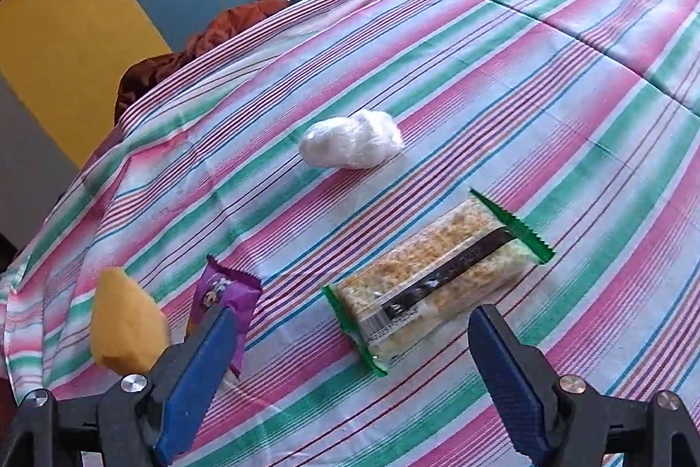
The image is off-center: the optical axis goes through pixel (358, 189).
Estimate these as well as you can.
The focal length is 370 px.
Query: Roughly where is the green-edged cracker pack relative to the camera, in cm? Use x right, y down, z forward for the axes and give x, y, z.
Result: (4.2, 3.3, 17.2)
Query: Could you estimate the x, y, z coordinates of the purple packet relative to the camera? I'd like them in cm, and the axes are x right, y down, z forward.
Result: (-6.1, 4.9, 19.5)
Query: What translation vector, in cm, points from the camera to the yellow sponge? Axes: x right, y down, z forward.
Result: (-13.5, 6.9, 18.3)
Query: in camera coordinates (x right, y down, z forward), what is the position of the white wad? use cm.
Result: (0.0, -4.0, 22.7)
